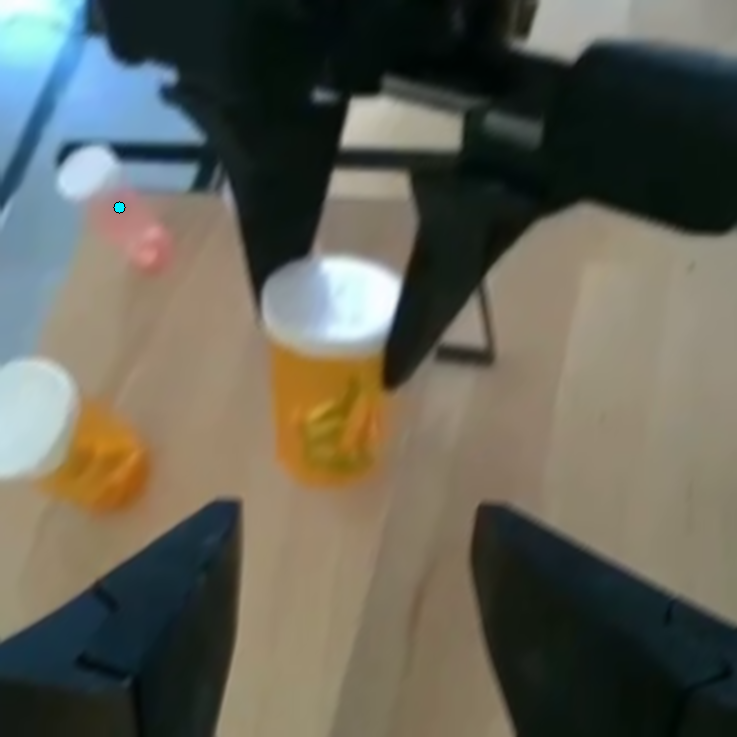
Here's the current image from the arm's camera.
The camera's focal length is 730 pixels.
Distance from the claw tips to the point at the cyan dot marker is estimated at 0.26 m.
